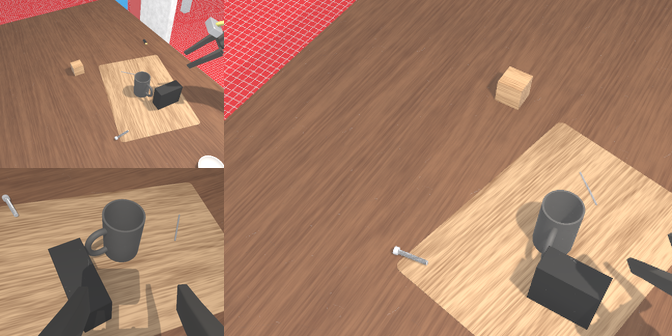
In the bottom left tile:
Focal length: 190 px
Could you tell me how far to the left or right the bolt is from the fingers? Measure in mm.

left by 234 mm

am I lined up on the mug to within 44 mm
Return a boolean.

true

How much more forward travel do the fingers need to be level with the mug? Measure in mm.

163 mm

Which is closer to the gripper's fingertips, the box or the driver bit?

the box

